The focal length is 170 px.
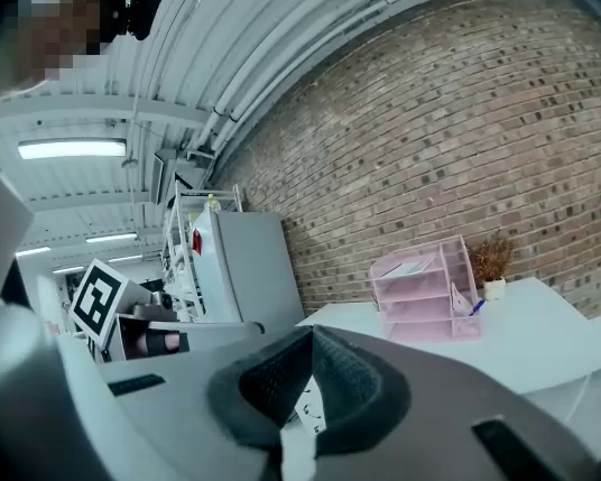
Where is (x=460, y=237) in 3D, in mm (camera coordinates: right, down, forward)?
(658, -19, 531)

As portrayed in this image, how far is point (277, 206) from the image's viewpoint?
1370 millimetres

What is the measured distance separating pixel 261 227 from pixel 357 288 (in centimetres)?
73.2

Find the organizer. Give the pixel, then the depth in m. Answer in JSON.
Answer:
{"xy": [425, 293], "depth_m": 0.407}

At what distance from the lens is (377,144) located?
2.610ft

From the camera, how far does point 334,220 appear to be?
1.03 m

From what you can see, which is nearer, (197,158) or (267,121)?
(267,121)

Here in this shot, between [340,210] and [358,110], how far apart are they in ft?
2.04

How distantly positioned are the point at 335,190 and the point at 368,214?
10.22 inches

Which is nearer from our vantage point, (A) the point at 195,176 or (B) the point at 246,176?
(B) the point at 246,176

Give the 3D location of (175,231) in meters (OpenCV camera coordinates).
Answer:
(-1.573, -0.120, 1.889)

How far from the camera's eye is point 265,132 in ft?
4.59

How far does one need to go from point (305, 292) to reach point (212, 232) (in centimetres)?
78.1

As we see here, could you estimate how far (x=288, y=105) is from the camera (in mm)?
1185

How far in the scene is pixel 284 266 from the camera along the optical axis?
118.1cm

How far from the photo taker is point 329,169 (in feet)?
3.33

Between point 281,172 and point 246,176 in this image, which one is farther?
point 246,176

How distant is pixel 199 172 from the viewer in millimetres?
1964
